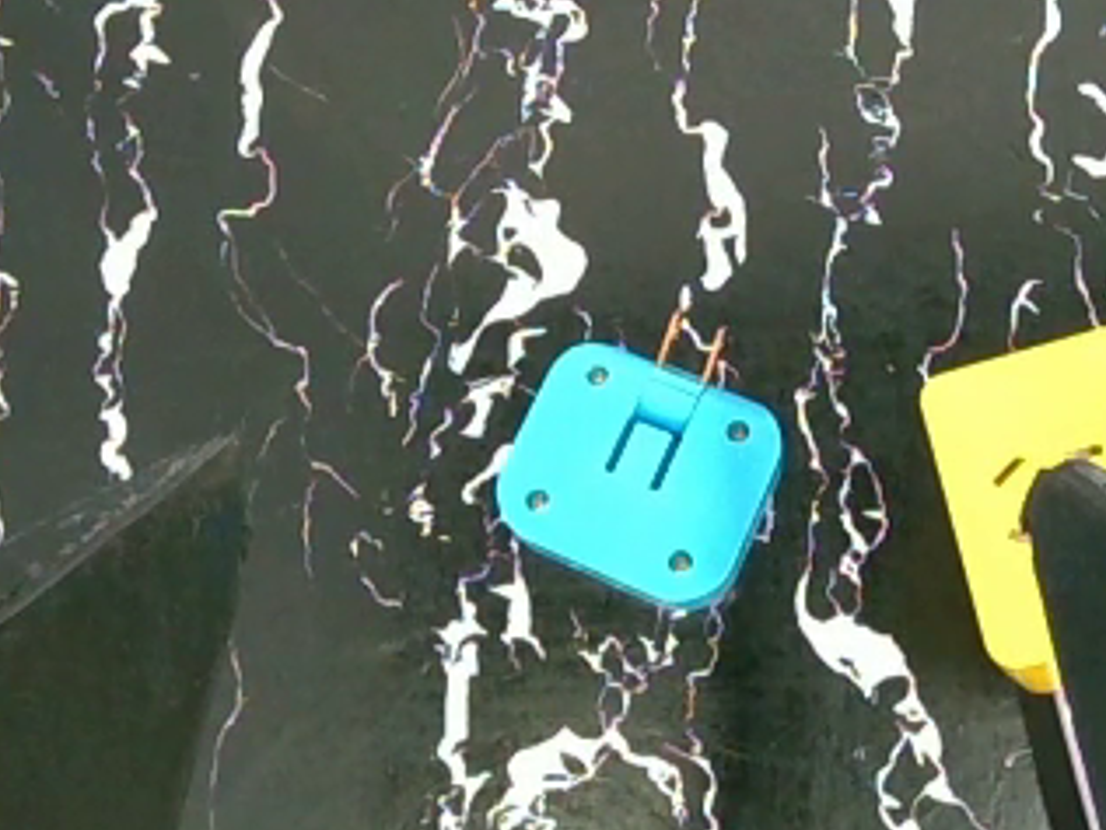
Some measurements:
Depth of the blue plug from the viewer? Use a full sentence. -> The blue plug appears at a camera distance of 34 centimetres.
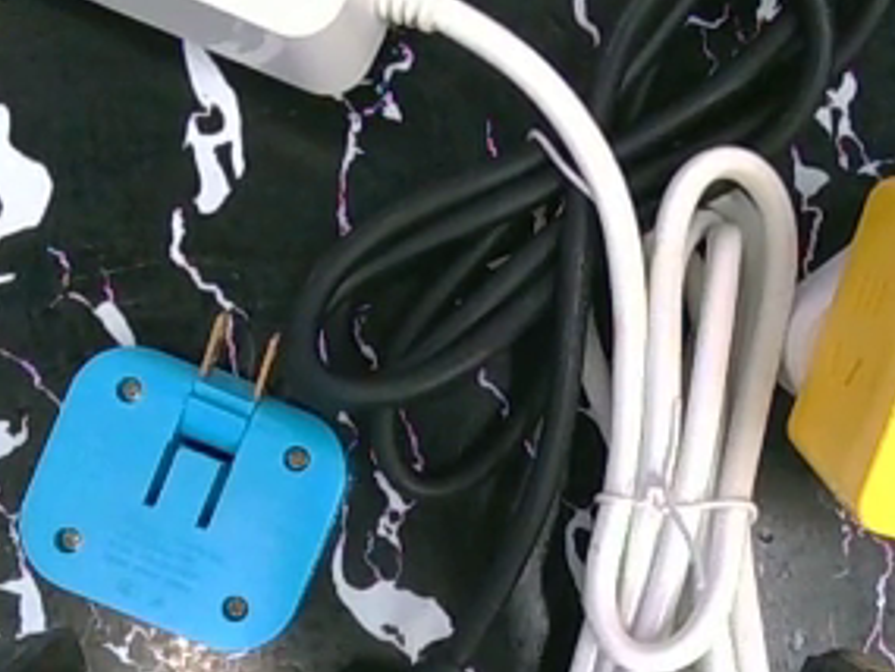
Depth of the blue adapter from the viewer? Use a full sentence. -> The blue adapter appears at a camera distance of 27 centimetres.
